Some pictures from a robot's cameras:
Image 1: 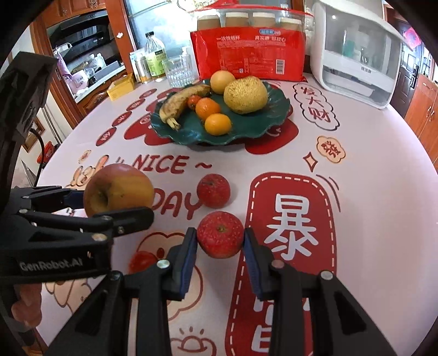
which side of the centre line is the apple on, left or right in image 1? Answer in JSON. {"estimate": "left"}
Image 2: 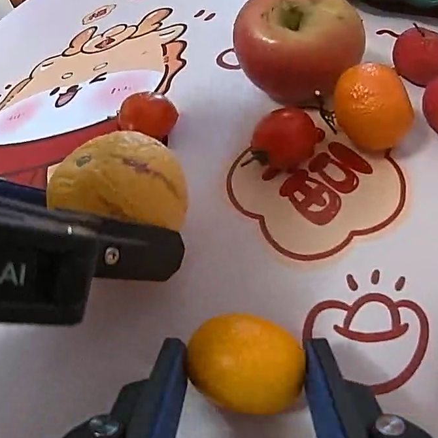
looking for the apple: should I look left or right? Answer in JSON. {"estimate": "right"}
